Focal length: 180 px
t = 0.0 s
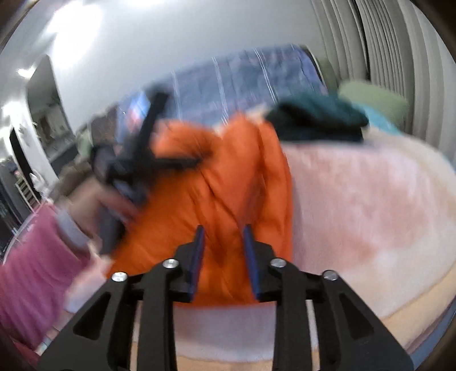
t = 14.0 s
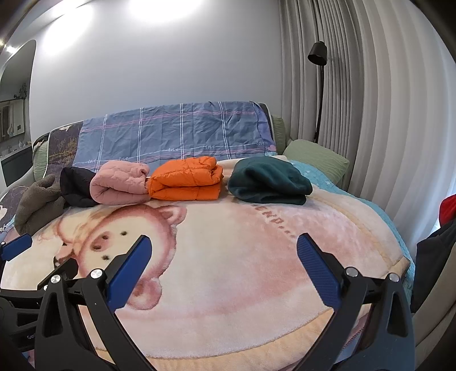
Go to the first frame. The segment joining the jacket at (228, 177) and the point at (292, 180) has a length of 12.8cm.
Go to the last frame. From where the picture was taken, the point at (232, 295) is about 21.4cm away.
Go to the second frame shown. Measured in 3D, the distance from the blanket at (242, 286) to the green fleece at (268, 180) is 29.5cm.
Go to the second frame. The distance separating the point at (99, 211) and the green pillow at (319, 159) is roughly 104.5cm.
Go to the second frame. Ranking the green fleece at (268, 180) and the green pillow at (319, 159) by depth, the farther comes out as the green pillow.
